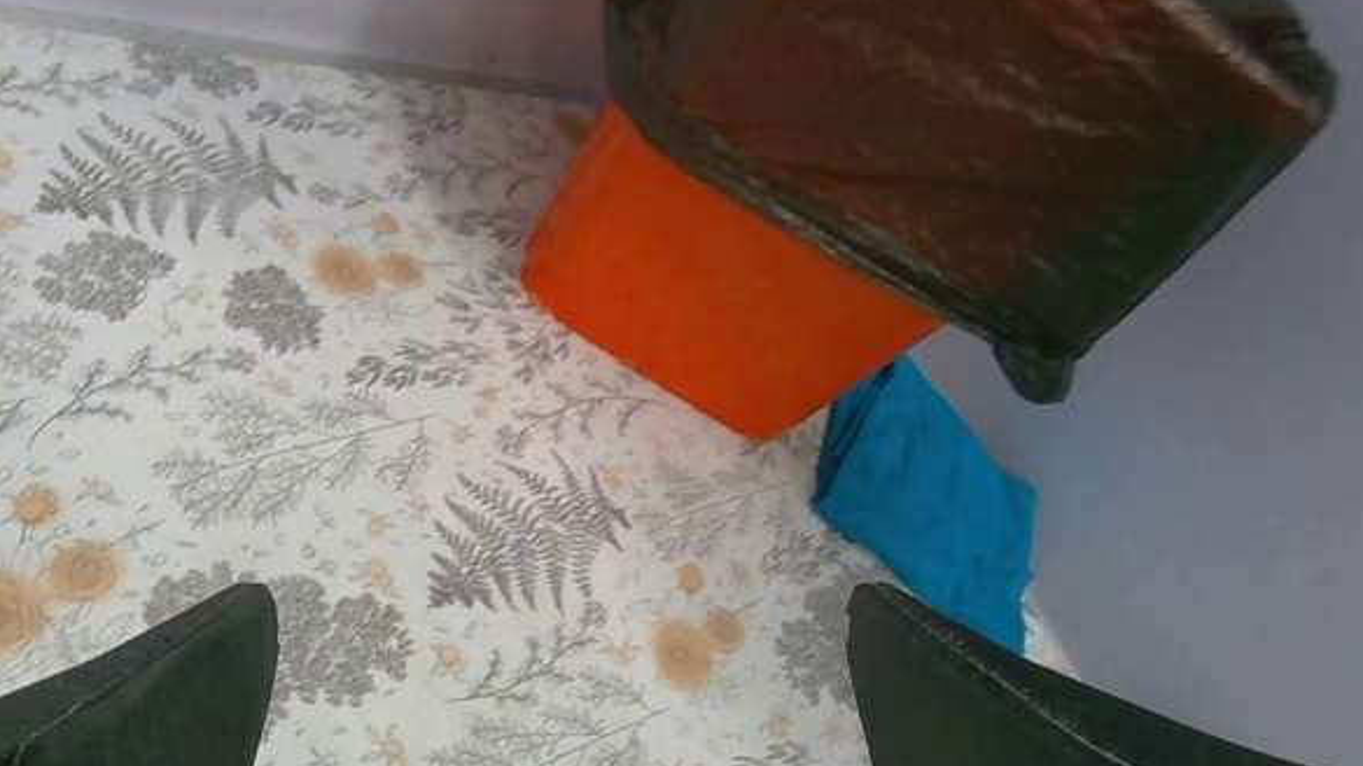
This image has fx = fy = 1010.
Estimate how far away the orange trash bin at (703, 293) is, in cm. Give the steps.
True span ≈ 23.4 cm
Edges: (557, 194), (852, 387)
Apparent span = √((852 - 557)² + (387 - 194)²) = 353 px
Distance from the camera = focal length · true span / apparent span = 1010 · 23.4 / 353 = 67.0 cm
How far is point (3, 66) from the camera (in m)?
0.568
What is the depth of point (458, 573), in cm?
55.8
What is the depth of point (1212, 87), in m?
0.454
